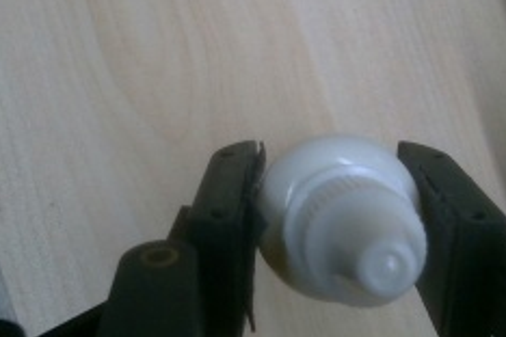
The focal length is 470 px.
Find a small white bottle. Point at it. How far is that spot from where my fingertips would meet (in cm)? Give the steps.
Where the fingertips would meet: pixel (319, 182), depth ≈ 11.2 cm
Small white bottle: pixel (344, 221), depth ≈ 7.2 cm
Ahead = object depth - fingertip depth = 7.2 - 11.2 = -4.0 cm
Right of the fingertips ≈ 0.1 cm
Down from the fingertips ≈ 0.3 cm
Total distance = √(ahead² + right² + down²) = √((-4.0)² + 0.1² + 0.3²) = 4.0 cm
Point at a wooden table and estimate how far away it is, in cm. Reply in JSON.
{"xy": [107, 27], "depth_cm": 14.3}
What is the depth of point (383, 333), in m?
0.152
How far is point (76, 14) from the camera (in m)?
0.142
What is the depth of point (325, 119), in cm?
14.9
